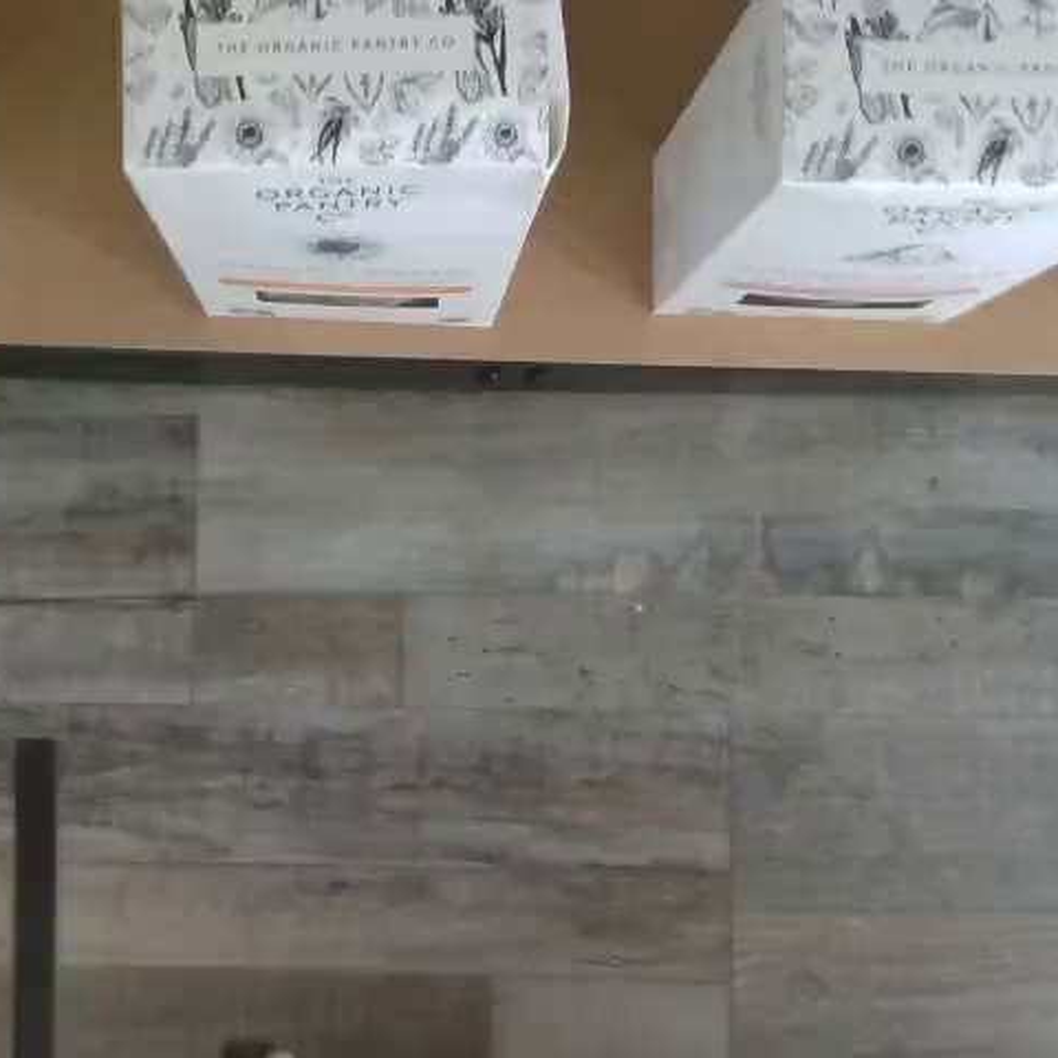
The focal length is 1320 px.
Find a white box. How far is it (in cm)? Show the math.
Location: (342, 153)
Endpoints: (124, 164), (556, 164)
Apparent size = 556 - 124 = 432 px
Physical size: about 12.1 cm
Distance from the camera = focal length * physical size / apparent size = 1320 * 12.1 / 432 = 37.0 cm
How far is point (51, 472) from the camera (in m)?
0.626
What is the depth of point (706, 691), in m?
0.616
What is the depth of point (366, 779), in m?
0.615
